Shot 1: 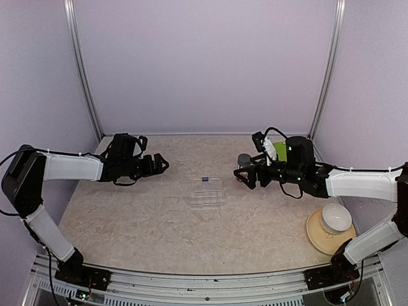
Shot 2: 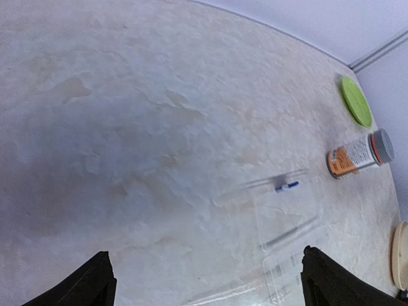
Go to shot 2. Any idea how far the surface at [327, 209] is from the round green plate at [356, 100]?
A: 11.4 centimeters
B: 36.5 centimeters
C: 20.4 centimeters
B
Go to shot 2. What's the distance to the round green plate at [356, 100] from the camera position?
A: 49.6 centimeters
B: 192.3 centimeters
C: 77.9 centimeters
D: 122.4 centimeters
A
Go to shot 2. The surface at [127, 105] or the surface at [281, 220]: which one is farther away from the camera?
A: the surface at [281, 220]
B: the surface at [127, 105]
A
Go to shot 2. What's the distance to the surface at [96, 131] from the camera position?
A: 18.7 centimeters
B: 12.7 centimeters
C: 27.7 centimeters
A
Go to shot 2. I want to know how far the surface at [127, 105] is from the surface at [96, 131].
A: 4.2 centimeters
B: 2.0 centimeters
A
